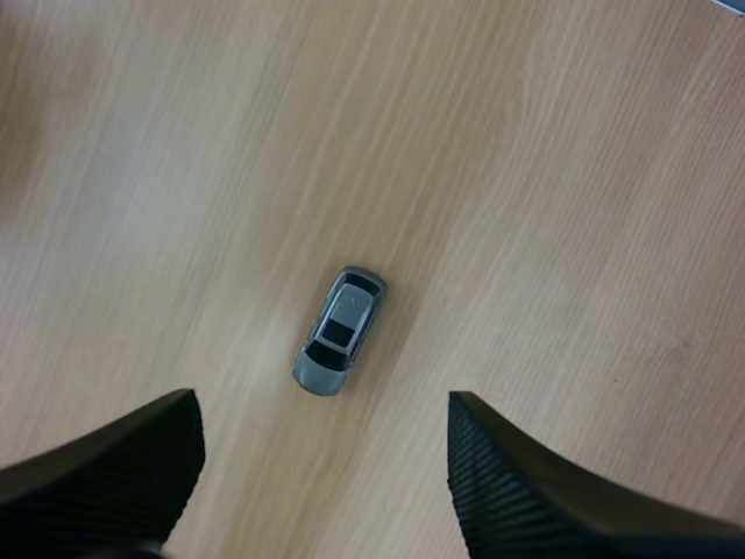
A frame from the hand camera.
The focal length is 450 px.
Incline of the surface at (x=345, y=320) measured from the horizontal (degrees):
5°
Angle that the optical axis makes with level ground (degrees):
83°
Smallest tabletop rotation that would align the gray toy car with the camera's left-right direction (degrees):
64°
